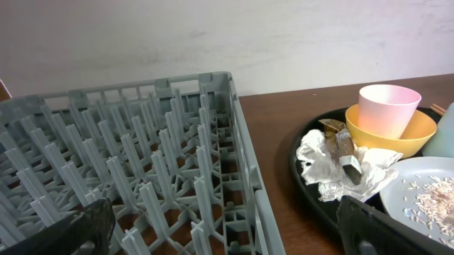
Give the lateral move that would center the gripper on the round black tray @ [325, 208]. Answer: right: 11.9 centimeters
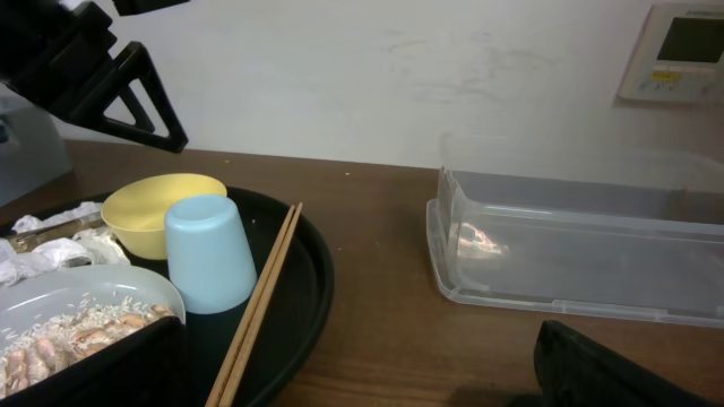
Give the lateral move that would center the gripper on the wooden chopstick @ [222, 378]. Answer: left: 9.6 centimeters
